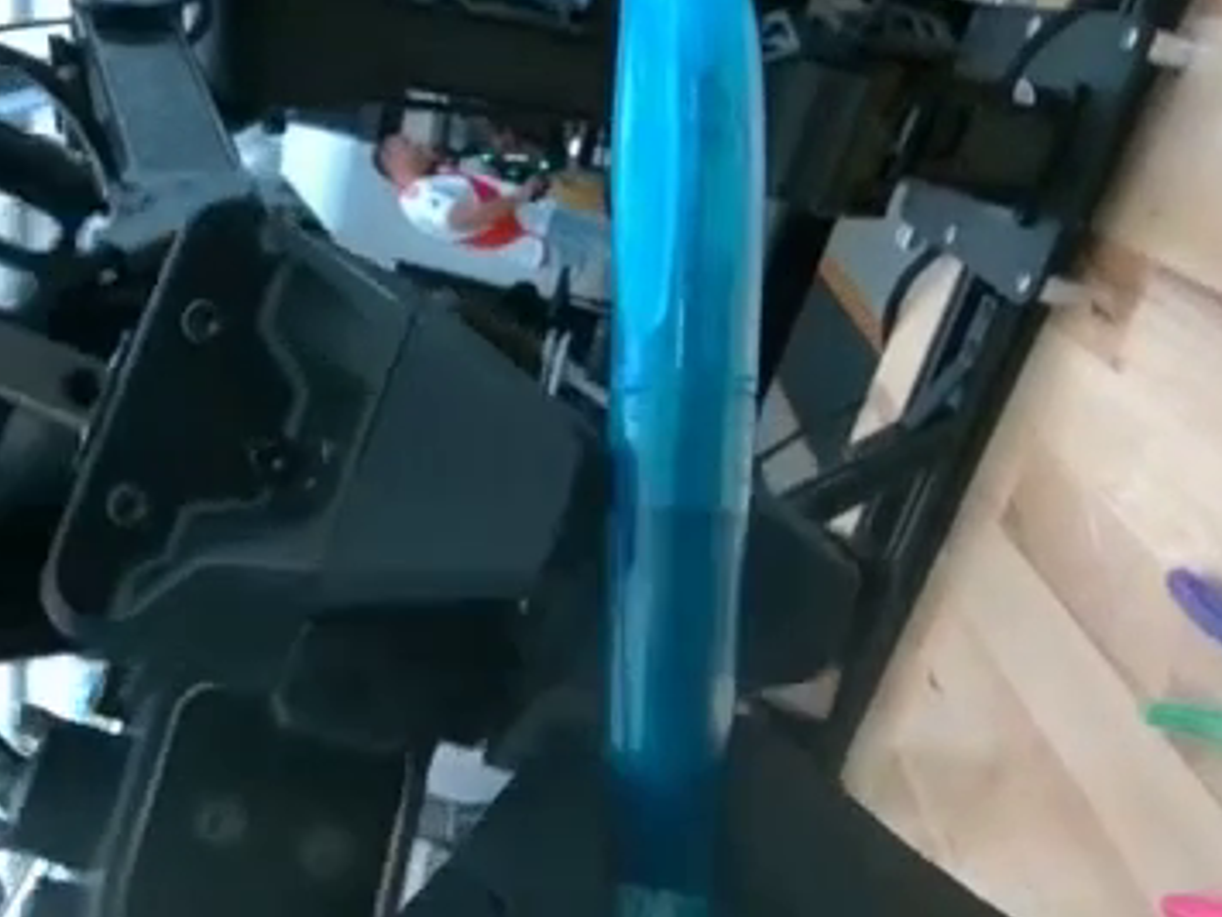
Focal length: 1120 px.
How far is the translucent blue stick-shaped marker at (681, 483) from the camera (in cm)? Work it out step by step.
Actual size ≈ 1.1 cm
Edges: (611, 482), (752, 485)
Size in the image = √((752 − 611)² + (485 − 482)²) = 141 px
Depth = focal length × actual size / size in the image = 1120 × 1.1 / 141 = 8.7 cm
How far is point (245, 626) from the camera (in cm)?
14.1
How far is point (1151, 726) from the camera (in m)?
0.407
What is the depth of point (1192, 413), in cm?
41.9
